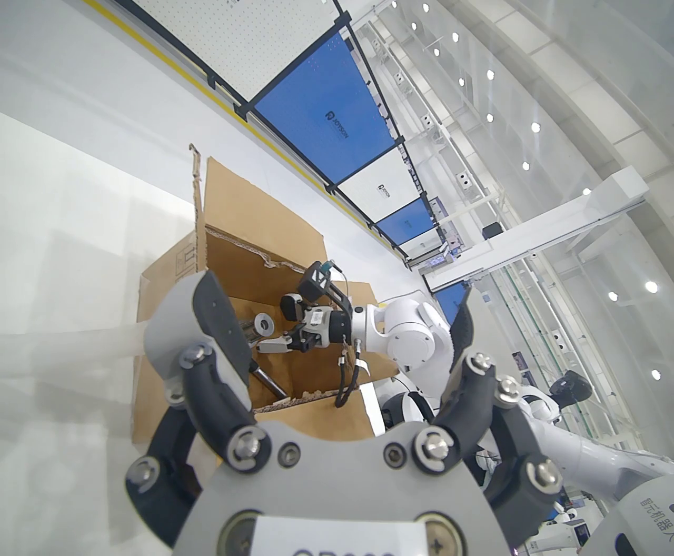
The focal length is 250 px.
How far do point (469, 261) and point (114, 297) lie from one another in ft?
20.081

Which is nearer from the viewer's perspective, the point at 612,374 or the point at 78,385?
the point at 78,385

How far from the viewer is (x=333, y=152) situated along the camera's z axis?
9.298 feet

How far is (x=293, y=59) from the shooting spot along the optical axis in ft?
6.325

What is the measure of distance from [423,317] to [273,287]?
0.300 metres

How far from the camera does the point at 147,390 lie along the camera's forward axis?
0.288 meters

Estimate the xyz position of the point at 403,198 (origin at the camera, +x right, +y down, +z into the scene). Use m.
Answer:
(0.952, -1.252, 3.905)

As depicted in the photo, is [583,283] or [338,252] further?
[583,283]

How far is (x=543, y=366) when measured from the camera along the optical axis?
5882 mm

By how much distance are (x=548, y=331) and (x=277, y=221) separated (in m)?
7.710

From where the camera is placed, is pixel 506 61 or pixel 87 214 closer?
pixel 87 214

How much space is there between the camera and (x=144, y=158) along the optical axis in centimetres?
116.9

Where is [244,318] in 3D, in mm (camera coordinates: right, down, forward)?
(-200, 82, 509)

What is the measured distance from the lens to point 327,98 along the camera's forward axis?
227.0cm

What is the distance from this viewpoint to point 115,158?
1044mm

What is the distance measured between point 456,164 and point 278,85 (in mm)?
5521

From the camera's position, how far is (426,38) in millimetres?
5853

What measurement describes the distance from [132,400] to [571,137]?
7033 mm

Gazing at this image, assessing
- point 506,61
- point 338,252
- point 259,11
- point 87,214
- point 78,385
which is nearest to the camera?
point 78,385

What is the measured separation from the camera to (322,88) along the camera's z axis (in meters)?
2.180

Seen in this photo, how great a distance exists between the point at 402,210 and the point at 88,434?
4336mm

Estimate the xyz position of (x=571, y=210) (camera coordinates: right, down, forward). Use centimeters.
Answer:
(435.3, -130.0, 454.7)

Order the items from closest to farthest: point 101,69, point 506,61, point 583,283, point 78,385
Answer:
1. point 78,385
2. point 101,69
3. point 506,61
4. point 583,283
